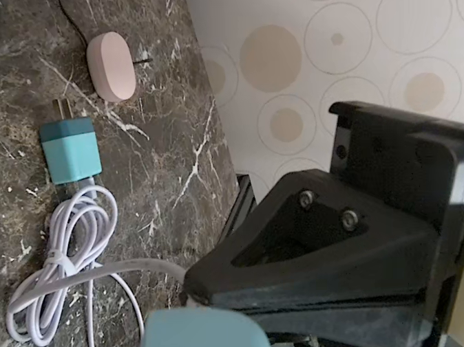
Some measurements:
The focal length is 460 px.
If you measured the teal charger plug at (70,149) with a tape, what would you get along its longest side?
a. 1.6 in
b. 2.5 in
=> b.
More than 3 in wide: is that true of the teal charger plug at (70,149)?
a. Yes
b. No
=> b.
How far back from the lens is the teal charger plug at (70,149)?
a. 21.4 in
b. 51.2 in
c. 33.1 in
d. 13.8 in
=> d.
